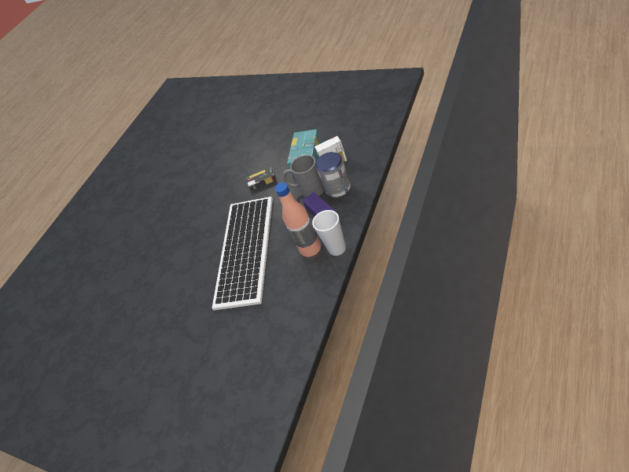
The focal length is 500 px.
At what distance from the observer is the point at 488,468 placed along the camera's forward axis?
1.445 metres

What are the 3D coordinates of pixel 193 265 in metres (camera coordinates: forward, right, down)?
(1.400, -0.339, 0.082)

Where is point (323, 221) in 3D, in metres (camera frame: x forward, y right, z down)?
(1.246, 0.022, -0.036)

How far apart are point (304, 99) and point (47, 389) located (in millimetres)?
1177

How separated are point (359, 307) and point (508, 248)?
0.598m

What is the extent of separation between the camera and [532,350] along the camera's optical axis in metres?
1.618

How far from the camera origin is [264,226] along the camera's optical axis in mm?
1393

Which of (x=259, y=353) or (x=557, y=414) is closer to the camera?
(x=259, y=353)

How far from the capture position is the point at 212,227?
1.473 m

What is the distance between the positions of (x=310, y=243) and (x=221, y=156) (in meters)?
0.585

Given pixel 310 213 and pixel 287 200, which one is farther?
pixel 310 213

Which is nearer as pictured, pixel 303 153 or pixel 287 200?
pixel 287 200

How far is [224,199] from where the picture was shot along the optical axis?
1.537m

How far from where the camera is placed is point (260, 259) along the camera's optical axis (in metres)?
1.319

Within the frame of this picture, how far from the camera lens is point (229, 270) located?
1326 mm

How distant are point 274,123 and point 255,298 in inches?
28.03

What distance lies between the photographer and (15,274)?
5.257 ft

